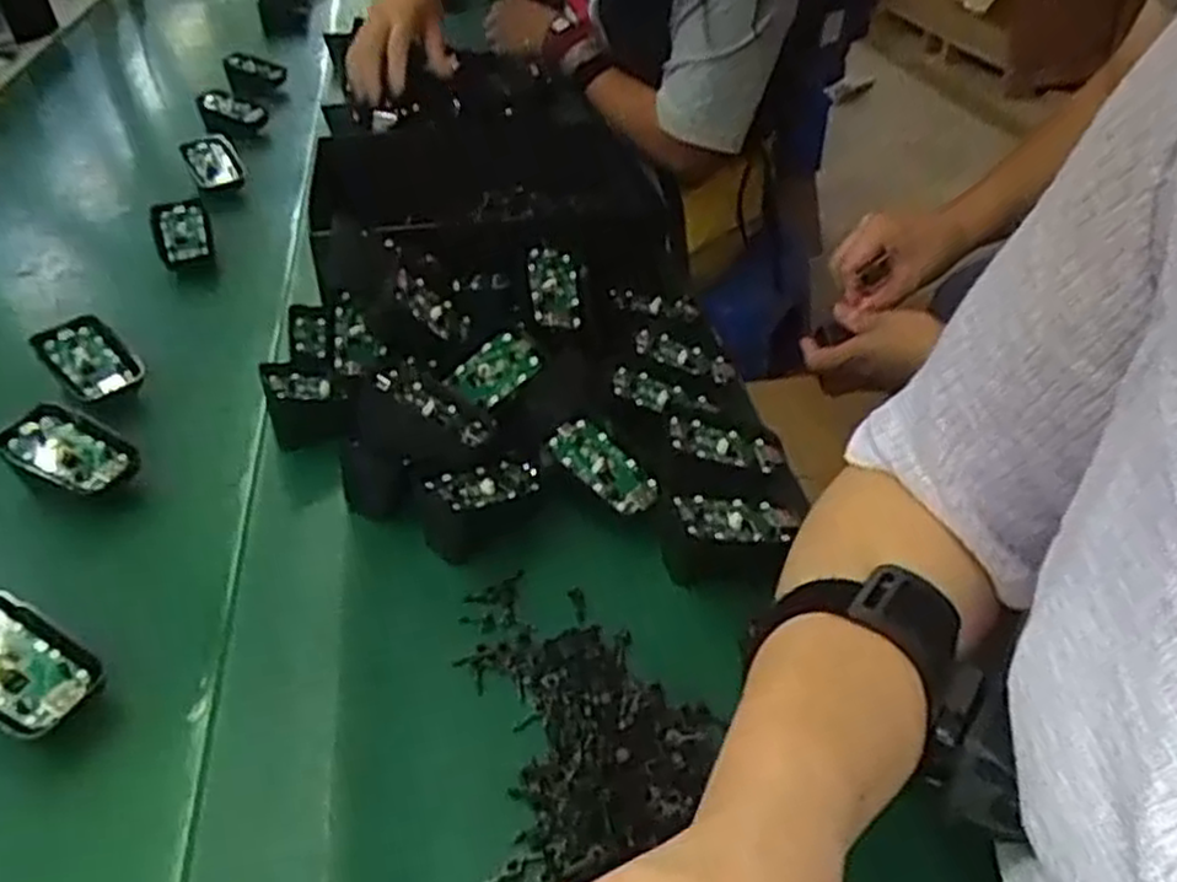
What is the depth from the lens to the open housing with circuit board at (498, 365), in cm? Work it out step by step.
Edge pixels: (462, 396), (531, 338)
Physical size parallel to the image plane ≈ 5.2 cm
Size in pixels = √((531 − 462)² + (396 − 338)²) = 90 px
Focal length ≈ 910 px
Distance from the camera = focal length × physical size ÷ size in pixels = 910 × 5.2 ÷ 90 = 52.6 cm
